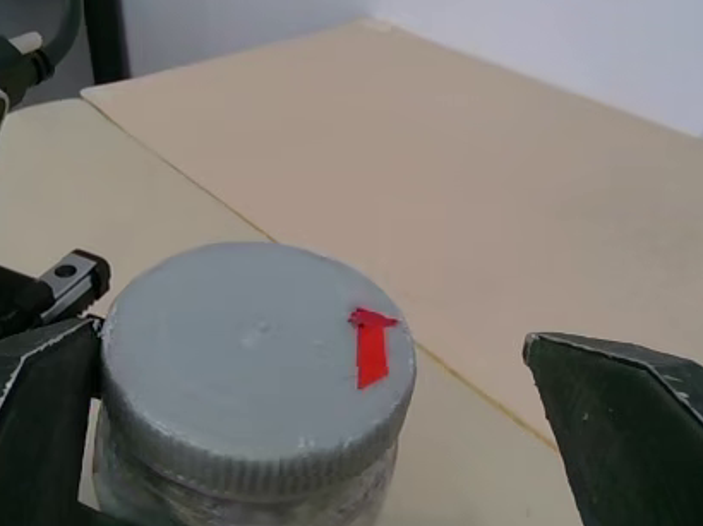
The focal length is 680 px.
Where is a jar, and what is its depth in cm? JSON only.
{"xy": [247, 430], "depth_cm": 9.1}
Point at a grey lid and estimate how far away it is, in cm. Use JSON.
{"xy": [232, 394], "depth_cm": 9.5}
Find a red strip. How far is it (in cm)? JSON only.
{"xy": [372, 365], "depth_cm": 10.1}
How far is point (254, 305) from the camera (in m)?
0.100
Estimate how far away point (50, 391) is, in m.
0.078
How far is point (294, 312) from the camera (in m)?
0.104
